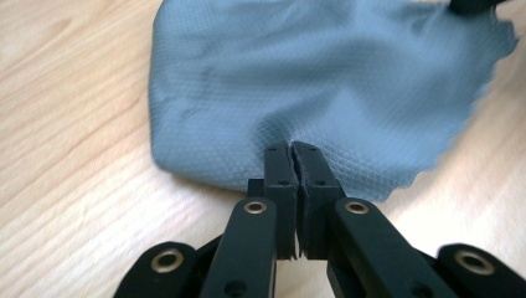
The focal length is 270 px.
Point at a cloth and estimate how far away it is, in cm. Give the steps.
Position in the image: (355, 77)
Endpoints: (151, 81), (471, 106)
Apparent span = sqrt((471 - 151)**2 + (106 - 81)**2) = 321 px
True span ~ 18.3 cm
Depth = focal length * true span / apparent span = 270 * 18.3 / 321 = 15.4 cm
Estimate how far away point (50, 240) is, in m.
0.126
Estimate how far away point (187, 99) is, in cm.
13.6
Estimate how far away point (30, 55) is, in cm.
17.7
